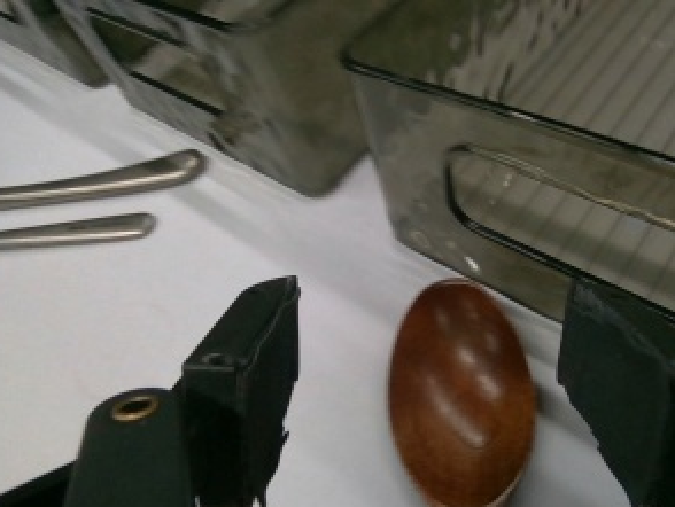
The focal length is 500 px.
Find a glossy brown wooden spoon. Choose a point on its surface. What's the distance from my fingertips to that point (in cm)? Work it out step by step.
Where the fingertips would meet: at (420, 304), depth ~ 11.2 cm
Glossy brown wooden spoon: at (462, 402), depth ~ 13.6 cm
Ahead = object depth - fingertip depth = 13.6 - 11.2 = 2.4 cm
Right of the fingertips ~ 1.4 cm
Down from the fingertips ~ 2.8 cm
Total distance = sqrt(ahead**2 + right**2 + down**2) = sqrt(2.4**2 + 1.4**2 + 2.8**2) = 3.9 cm
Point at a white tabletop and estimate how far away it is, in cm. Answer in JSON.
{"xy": [33, 345], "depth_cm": 19.6}
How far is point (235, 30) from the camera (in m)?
0.150
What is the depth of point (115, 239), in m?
0.219
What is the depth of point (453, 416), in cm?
13.5
